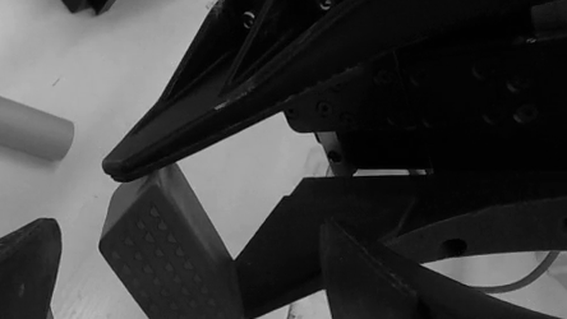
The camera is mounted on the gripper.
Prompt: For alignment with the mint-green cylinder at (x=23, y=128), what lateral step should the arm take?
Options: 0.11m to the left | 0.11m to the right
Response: 0.11m to the left

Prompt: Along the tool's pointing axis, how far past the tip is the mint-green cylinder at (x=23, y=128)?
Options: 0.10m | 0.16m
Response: 0.16m

